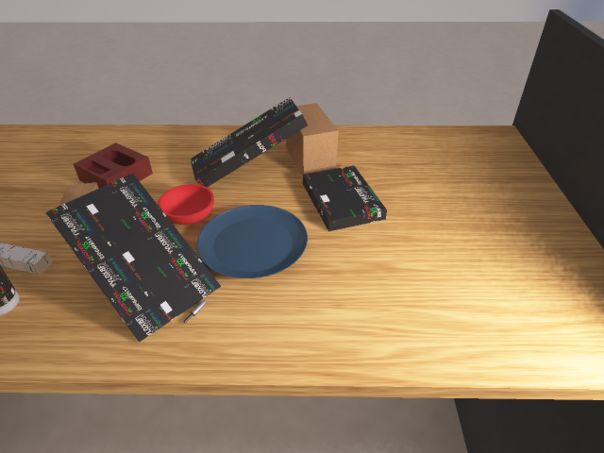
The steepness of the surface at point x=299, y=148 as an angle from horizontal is 90°.
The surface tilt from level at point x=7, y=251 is 0°.
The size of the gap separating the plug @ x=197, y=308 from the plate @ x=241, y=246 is 5 cm.
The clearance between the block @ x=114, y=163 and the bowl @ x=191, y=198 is 11 cm.
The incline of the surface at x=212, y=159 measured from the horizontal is 26°.
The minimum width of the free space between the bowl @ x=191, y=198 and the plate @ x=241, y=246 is 1 cm.
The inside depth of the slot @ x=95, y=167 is 1 cm.
